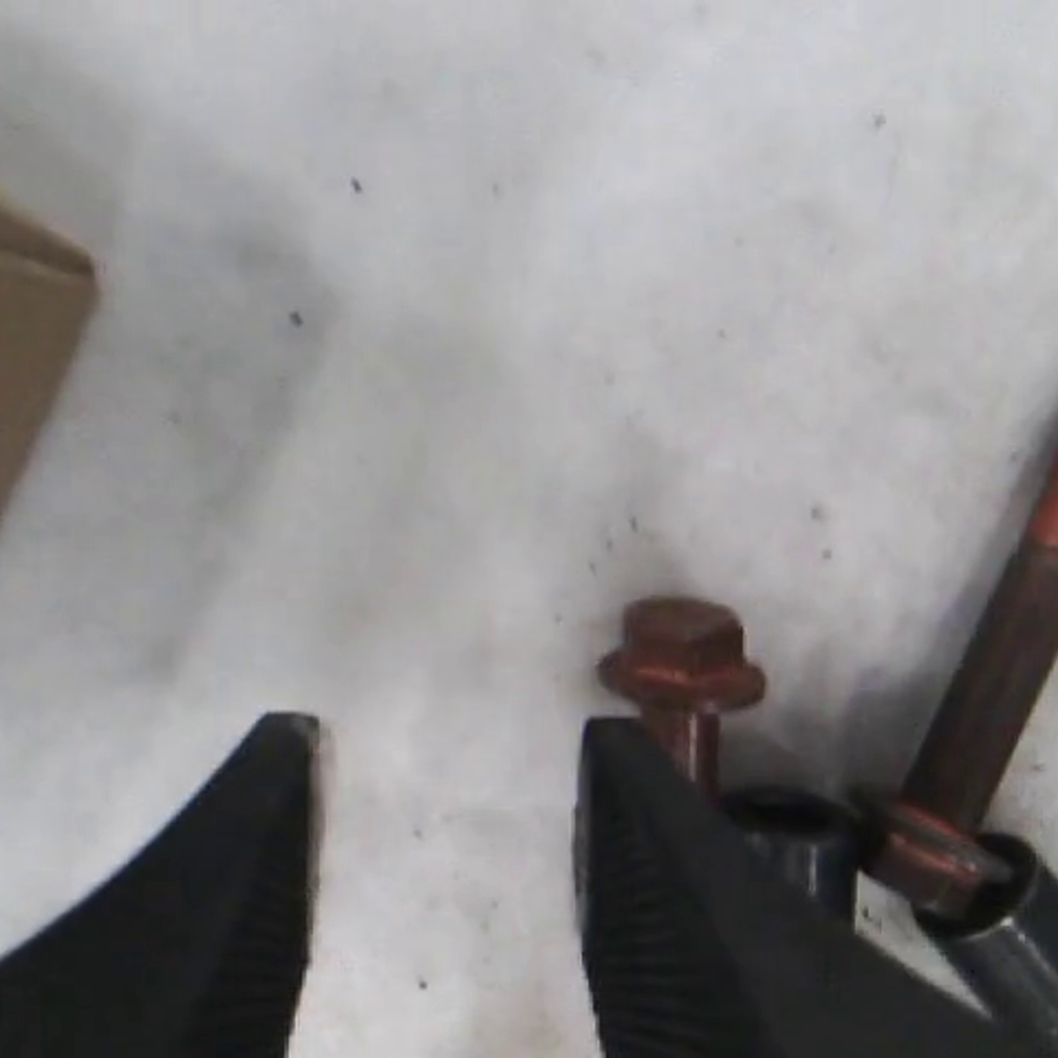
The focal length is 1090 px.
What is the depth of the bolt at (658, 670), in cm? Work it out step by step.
Real size ≈ 1.7 cm
Opposite edges: (613, 648), (739, 711)
Apparent size = √((739 − 613)² + (711 − 648)²) = 141 px
Distance from the camera = focal length × real size / apparent size = 1090 × 1.7 / 141 = 13.1 cm
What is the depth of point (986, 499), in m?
0.145
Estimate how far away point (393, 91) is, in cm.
13.8
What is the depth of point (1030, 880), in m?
0.139
